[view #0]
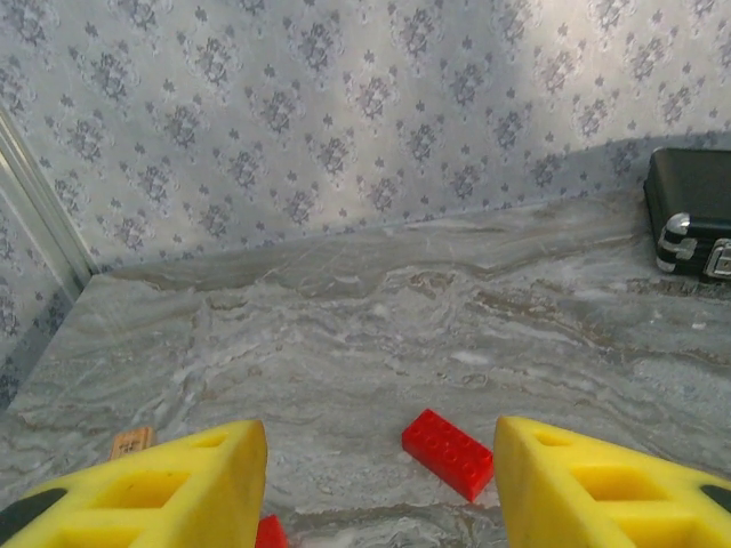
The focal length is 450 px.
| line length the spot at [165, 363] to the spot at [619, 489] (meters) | 0.450 |
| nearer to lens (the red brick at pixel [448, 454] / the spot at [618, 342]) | red brick at pixel [448, 454] |
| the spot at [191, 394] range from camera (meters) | 0.408 |
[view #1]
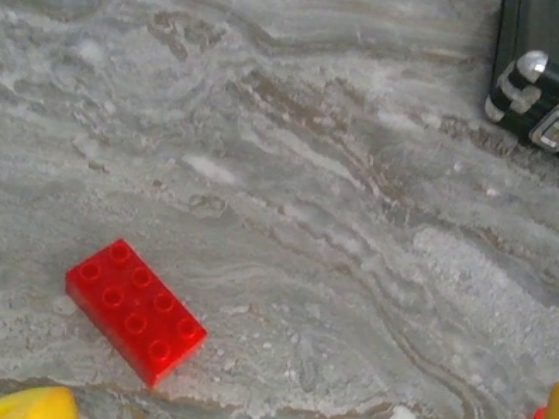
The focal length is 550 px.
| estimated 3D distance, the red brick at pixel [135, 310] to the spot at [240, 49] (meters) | 0.221 |
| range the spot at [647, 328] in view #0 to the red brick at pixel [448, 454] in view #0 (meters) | 0.238 |
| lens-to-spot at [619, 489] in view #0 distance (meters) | 0.072 |
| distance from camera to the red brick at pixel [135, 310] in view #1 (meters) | 0.251 |
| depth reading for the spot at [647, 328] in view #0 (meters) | 0.411 |
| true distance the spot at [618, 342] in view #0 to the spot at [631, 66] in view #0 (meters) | 0.377 |
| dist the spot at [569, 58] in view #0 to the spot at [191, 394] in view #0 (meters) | 0.572 |
